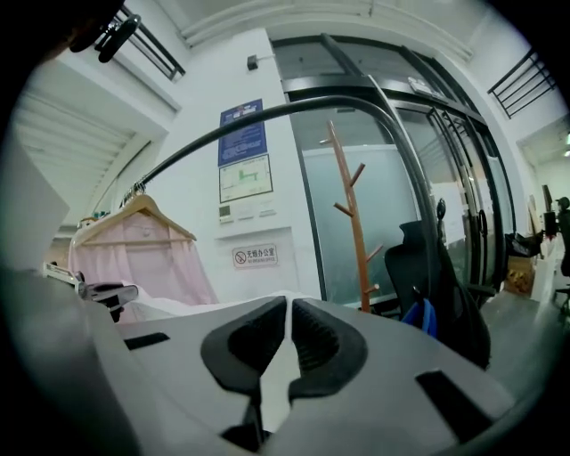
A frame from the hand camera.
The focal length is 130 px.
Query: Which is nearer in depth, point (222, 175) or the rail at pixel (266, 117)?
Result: The rail at pixel (266, 117).
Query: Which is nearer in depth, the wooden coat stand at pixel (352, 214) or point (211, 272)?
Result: The wooden coat stand at pixel (352, 214).
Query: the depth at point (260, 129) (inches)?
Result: 25.7 in.
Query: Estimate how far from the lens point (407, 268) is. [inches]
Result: 25.2 in.
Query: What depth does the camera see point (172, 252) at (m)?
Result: 0.405 m.
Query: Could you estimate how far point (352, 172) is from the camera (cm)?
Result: 94.7 cm.
